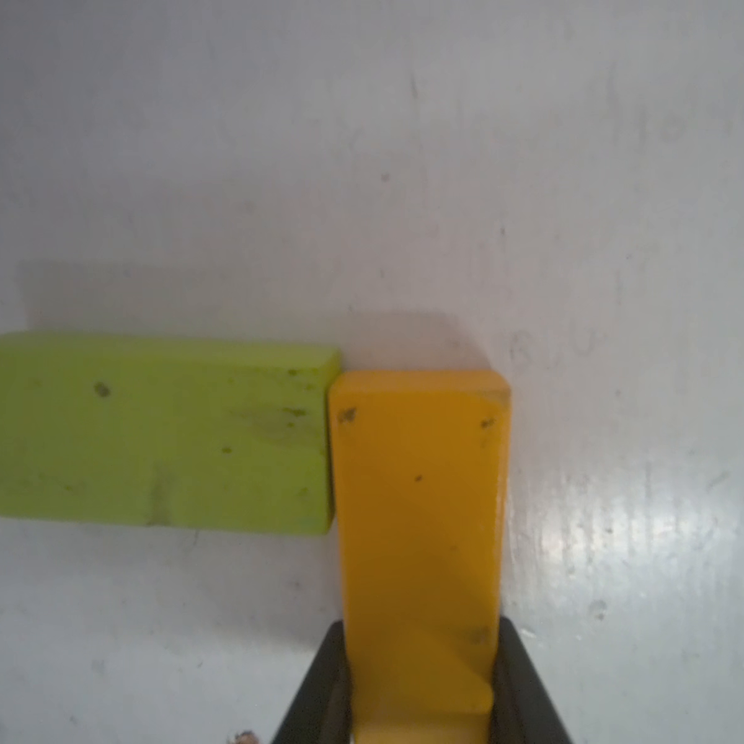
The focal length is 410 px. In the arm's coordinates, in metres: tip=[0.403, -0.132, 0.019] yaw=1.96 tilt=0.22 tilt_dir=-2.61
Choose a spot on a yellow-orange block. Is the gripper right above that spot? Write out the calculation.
Yellow-orange block: at (420, 427)
Where the gripper would land: (397, 633)
Gap right in the picture ≈ 0.004 m
Gap up in the picture ≈ 0.052 m
Picture right, in the arm's axes = (cos(yaw), sin(yaw)) = (cos(1.96), sin(1.96)) = (-0.379, 0.925)
Picture up, in the arm's axes = (-sin(yaw), cos(yaw)) = (-0.925, -0.379)
Move = gap right × picture right + gap up × picture up = 0.004 × (-0.379, 0.925) + 0.052 × (-0.925, -0.379) = (-0.050, -0.016) m
Goal = tip + move = (0.403, -0.132) + (-0.050, -0.016) = (0.353, -0.148) m
Length of the move = √((-0.050)² + (-0.016)²) = 0.052 m
Lined up (within 0.02 m)? 0.052 ≥ 0.02, so no
